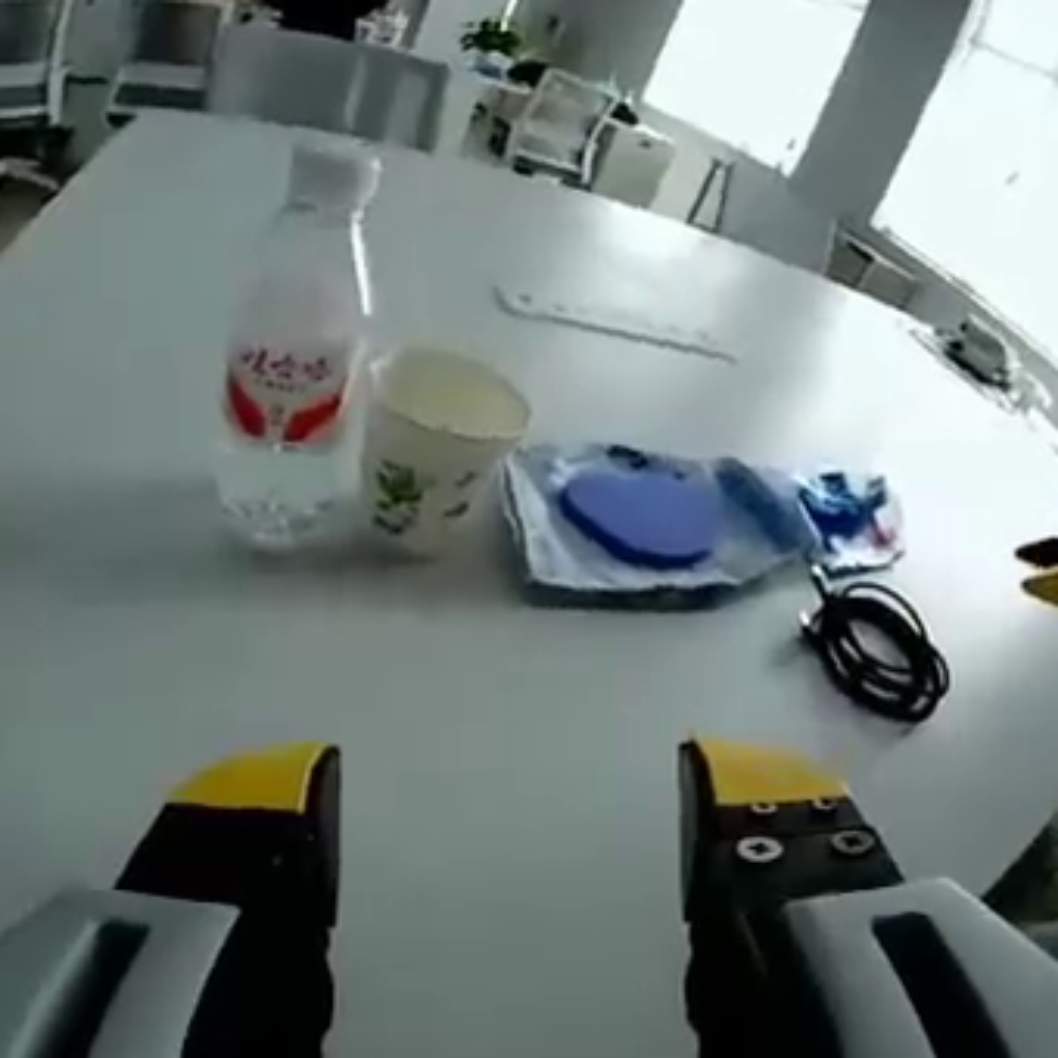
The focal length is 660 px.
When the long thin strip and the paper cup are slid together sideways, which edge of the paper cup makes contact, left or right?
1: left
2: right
2
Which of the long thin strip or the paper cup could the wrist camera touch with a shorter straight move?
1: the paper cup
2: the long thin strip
1
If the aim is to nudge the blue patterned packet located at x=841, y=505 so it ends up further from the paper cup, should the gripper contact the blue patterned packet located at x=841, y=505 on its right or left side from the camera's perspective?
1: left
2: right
1
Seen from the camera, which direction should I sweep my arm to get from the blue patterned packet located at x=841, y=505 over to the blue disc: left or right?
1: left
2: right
1
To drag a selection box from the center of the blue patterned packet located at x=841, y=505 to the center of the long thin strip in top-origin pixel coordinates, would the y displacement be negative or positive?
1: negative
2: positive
1
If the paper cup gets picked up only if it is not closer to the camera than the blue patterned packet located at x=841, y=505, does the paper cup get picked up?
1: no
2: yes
1
